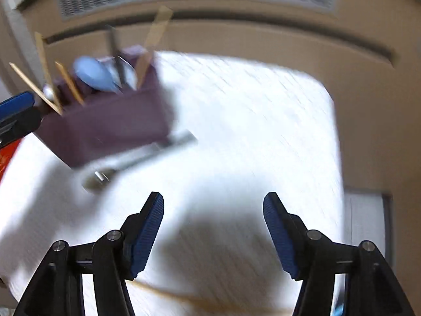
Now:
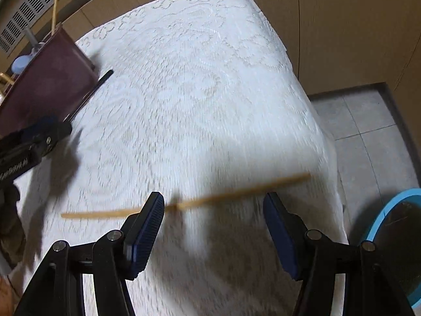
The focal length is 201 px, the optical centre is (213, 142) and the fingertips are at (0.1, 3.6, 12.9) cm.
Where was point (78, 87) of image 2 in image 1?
[148, 133]
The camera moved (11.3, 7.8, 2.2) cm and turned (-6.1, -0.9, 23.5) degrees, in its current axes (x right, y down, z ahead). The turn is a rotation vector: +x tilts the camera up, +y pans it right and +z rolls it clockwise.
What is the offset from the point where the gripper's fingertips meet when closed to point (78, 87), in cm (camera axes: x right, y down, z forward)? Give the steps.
Same point in image 1: (148, 133)
Lens distortion: too large to triangulate
Depth: about 23.1 cm
Right of the camera: about -19.3 cm
Down from the camera: about -7.8 cm
Offset = (right, down, depth) - fingertips = (-19.3, -7.8, 23.1) - (0.1, 3.6, 12.9) = (-19.4, -11.4, 10.2) cm
If I closed now, would that point be between the fingertips? no
